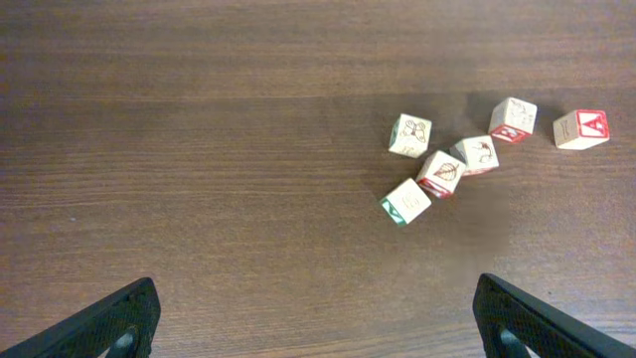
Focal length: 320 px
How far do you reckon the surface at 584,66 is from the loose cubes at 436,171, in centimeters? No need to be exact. Around 24 cm.
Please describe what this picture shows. Six small, mostly white cubes with coloured markings lie on a dark wooden surface, with two black gripper fingers visible at the lower corners.
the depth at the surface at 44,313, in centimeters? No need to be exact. Around 28 cm.
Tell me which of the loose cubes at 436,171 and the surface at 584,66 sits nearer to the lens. The loose cubes at 436,171.
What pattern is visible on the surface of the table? Dark brown wood grain
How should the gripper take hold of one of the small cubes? Gently, by two opposite faces
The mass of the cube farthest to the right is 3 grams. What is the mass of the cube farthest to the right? 3 grams
